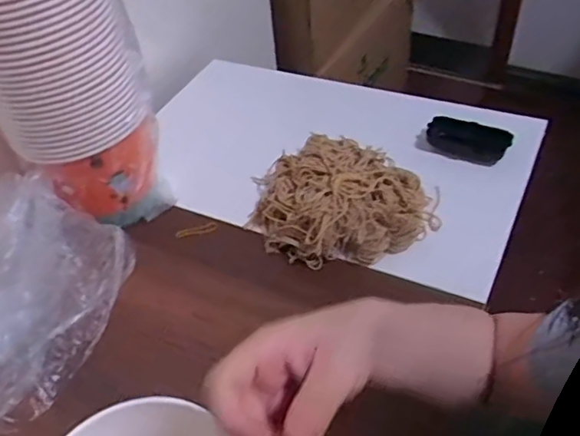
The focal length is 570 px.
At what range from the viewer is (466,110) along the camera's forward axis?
2.999 ft

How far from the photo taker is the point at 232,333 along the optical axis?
2.071 feet

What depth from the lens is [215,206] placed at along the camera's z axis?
3.967 ft

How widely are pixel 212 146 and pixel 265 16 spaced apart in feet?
1.887

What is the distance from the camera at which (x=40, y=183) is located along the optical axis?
684 mm

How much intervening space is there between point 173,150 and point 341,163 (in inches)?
19.88

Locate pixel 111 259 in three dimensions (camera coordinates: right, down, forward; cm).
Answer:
(-20.8, 4.9, 66.9)

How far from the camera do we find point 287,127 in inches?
41.81

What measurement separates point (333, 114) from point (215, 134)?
0.775 ft

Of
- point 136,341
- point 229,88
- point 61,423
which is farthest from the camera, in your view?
point 229,88

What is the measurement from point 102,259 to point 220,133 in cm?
48.9

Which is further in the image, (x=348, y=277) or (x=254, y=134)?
(x=254, y=134)

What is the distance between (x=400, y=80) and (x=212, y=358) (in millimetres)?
1926

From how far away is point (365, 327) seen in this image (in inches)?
13.46

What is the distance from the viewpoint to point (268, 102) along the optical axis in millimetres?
1026

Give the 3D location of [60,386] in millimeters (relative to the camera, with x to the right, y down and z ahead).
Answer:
(-238, 174, 594)

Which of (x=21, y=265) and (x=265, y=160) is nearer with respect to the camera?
(x=21, y=265)

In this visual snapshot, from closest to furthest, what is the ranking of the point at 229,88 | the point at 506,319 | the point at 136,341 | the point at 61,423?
the point at 506,319 < the point at 61,423 < the point at 136,341 < the point at 229,88

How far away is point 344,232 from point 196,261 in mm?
191

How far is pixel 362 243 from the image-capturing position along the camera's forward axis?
2.207 feet

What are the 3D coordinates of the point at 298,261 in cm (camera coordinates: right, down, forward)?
(1.0, 5.3, 69.8)

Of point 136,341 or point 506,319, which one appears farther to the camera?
point 136,341

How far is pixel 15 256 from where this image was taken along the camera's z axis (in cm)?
60.9
